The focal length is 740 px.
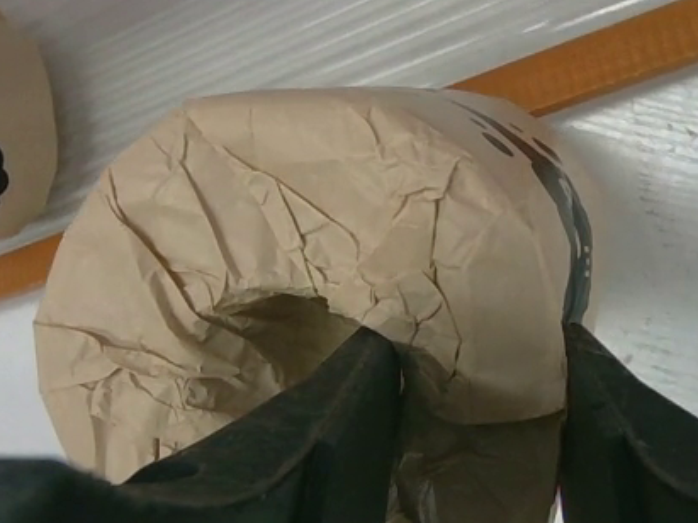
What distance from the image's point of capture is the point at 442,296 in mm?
118

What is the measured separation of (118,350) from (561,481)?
8.2 cm

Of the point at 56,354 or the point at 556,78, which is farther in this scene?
the point at 556,78

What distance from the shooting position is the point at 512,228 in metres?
0.114

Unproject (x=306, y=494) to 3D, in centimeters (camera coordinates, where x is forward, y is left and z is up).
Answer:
(7.6, 0.4, -2.3)

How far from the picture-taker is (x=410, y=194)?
0.117 metres

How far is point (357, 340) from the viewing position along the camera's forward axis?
0.417ft

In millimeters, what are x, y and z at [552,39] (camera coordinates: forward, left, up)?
(259, -75, 81)

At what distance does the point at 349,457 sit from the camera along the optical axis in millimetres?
95

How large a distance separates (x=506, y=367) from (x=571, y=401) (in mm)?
13

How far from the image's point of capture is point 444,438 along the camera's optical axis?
0.419 feet

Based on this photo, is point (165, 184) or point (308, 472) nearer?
point (308, 472)

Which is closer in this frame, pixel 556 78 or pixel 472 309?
pixel 472 309

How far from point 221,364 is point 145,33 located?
0.829 feet

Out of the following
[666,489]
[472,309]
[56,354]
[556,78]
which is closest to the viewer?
[666,489]

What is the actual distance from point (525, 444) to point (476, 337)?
0.023 meters

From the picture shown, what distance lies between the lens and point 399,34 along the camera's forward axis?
0.290 m

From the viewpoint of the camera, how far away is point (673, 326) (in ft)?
0.810

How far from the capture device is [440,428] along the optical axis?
0.417 ft

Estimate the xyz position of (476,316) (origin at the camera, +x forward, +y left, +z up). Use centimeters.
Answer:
(11.8, -2.1, -0.9)

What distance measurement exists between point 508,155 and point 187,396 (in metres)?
0.072

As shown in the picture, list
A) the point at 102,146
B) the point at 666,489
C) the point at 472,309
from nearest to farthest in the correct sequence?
the point at 666,489 → the point at 472,309 → the point at 102,146

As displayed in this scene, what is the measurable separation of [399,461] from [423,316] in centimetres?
2.9
